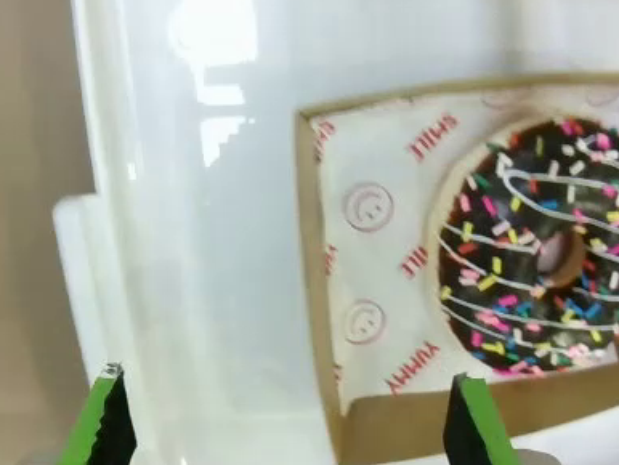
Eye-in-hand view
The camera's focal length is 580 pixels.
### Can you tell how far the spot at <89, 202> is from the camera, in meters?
I'd say 0.182 m.

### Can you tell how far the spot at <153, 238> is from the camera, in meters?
I'd say 0.205 m.

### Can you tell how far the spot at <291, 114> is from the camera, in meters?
I'd say 0.200 m.

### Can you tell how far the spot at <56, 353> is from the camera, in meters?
I'd say 0.223 m.

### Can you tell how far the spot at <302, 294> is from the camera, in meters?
I'd say 0.218 m.

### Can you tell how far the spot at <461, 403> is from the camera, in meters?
I'd say 0.128 m.

